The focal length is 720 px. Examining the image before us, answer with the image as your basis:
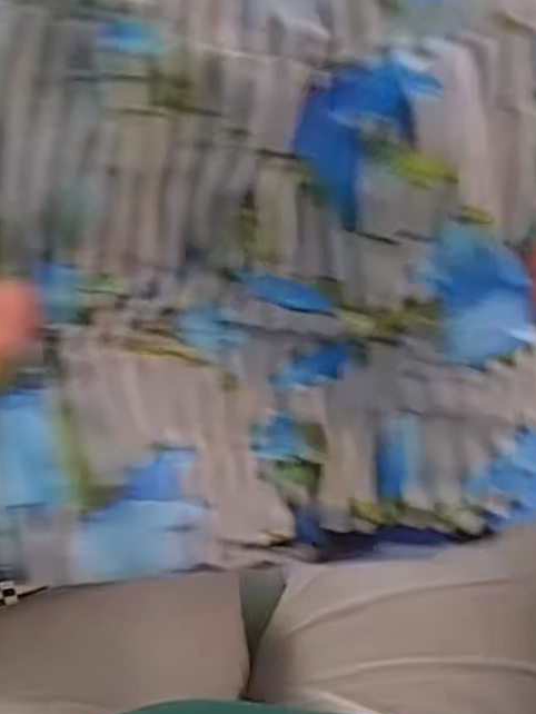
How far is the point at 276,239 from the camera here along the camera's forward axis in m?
0.25

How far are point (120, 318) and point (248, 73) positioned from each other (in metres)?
0.08

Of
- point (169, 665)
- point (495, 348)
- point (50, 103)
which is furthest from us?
point (169, 665)

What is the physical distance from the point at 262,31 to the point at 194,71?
0.02 metres

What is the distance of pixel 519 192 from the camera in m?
0.25

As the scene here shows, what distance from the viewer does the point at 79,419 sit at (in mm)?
235

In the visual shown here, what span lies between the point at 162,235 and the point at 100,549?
10.5 cm

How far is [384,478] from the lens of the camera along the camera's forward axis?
270 mm

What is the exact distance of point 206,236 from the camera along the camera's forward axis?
9.76 inches

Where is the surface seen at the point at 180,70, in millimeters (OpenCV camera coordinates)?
(-26, -78, 230)

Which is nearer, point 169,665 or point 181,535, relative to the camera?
point 181,535

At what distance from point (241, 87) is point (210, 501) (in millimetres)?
128

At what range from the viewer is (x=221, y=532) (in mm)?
253

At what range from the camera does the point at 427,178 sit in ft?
0.77

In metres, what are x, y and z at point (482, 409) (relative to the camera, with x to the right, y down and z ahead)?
(0.074, 0.021, 0.262)

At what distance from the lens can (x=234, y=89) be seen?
0.766ft

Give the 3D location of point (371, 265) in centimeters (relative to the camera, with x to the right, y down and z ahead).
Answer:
(3.2, -2.6, 24.5)

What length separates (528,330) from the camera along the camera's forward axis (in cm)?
26.5

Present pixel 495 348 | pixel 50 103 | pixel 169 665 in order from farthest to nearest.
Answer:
pixel 169 665, pixel 495 348, pixel 50 103

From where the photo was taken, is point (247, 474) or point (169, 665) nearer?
point (247, 474)

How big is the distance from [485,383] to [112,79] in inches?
5.93

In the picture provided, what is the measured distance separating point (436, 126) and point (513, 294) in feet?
0.20

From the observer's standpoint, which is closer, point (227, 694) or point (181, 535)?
point (181, 535)
